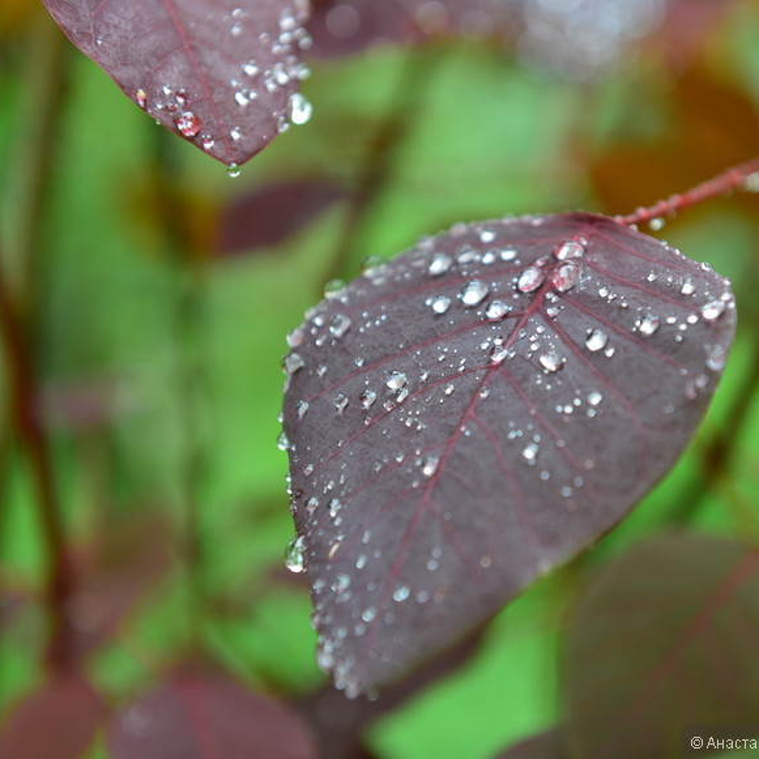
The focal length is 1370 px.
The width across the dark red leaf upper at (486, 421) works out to 3.8 cm.
